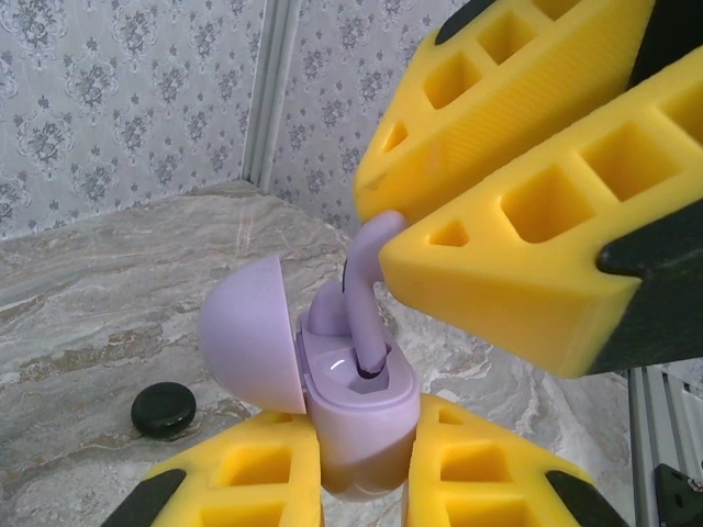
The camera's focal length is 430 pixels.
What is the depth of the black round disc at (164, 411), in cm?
36.7
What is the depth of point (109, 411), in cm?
34.9
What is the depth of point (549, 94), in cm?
7.8
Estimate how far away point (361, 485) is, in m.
0.08
